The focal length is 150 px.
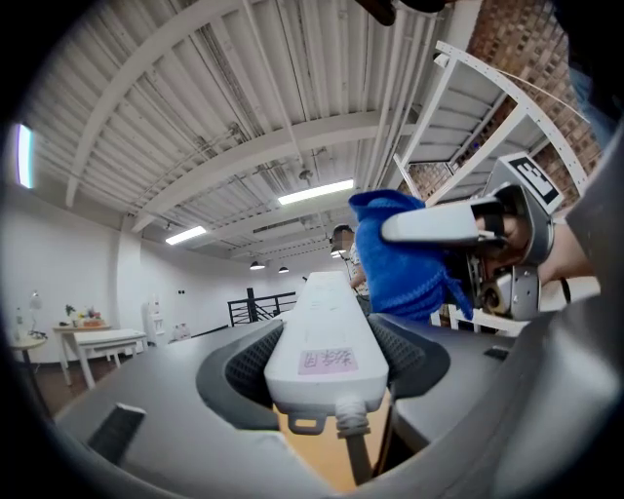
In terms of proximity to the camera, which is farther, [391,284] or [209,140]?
[209,140]

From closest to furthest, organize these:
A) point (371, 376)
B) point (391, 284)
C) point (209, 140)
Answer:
point (371, 376), point (391, 284), point (209, 140)

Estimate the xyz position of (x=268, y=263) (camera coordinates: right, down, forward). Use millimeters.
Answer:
(-1729, 581, 4680)

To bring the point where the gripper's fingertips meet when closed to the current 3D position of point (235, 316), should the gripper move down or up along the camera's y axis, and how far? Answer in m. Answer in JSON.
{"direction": "down", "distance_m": 1.461}

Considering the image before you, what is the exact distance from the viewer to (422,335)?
0.198 feet

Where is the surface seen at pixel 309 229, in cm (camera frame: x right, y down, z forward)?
(-33.6, -48.7, 427.9)

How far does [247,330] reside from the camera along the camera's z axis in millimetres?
75

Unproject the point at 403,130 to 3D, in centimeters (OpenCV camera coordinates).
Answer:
(106.6, -151.3, 147.2)

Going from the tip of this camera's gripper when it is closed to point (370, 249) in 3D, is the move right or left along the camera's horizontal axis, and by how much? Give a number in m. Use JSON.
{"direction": "right", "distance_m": 0.033}

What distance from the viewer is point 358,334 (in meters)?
0.082

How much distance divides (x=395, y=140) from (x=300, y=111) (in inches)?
51.59

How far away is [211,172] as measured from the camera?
150.3cm

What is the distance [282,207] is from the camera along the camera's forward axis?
123.30 inches

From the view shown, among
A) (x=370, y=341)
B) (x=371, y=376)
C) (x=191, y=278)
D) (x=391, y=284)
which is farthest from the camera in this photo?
(x=191, y=278)

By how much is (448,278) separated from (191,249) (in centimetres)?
466.0

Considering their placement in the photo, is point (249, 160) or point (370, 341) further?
point (249, 160)

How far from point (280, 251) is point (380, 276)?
479.2 cm

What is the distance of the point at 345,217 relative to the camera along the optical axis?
3987mm

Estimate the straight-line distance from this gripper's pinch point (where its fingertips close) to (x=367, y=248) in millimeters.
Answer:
61

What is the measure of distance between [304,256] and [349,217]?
1.831 m

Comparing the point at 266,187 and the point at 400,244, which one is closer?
the point at 400,244

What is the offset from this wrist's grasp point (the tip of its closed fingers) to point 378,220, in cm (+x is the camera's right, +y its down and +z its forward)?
(4.2, -7.5, 1.1)

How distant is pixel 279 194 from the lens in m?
2.758

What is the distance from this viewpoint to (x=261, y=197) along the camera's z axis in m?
2.714

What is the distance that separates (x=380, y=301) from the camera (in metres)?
0.105

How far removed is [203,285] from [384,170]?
16.240 ft

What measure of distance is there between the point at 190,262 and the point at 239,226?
170.4 cm
